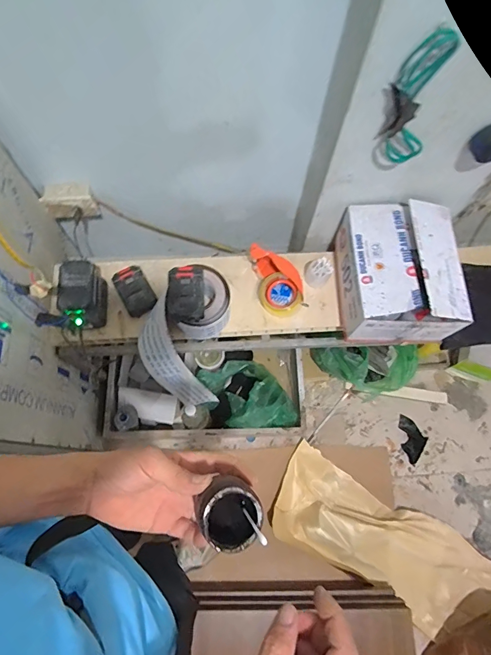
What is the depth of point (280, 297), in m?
0.92
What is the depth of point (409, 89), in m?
0.62
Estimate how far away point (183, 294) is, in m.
0.82
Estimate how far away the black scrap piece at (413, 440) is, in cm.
138.8
